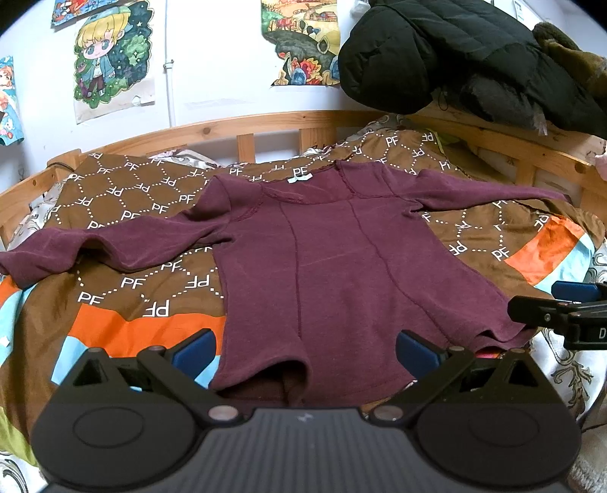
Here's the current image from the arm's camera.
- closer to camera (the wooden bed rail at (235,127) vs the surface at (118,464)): The surface at (118,464)
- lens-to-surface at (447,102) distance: 23.6 inches
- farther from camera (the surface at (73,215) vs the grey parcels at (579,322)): Not in frame
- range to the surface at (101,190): 16.6 inches
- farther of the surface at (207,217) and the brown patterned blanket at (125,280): The surface at (207,217)
